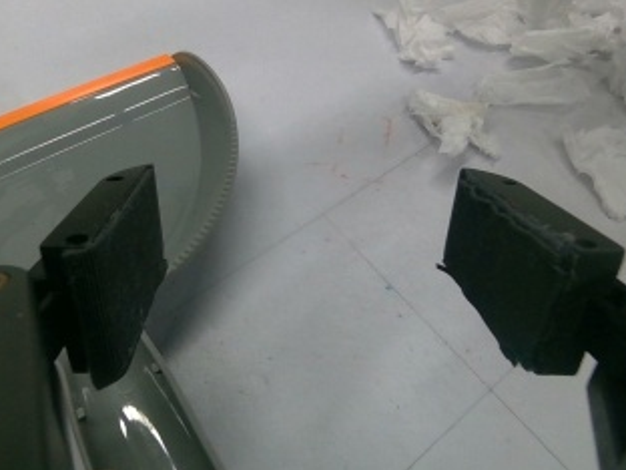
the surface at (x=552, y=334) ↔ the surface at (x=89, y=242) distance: 3 inches
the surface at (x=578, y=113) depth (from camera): 9 inches
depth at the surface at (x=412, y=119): 9 inches
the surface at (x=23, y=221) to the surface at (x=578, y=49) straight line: 12 inches
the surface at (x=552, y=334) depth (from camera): 3 inches
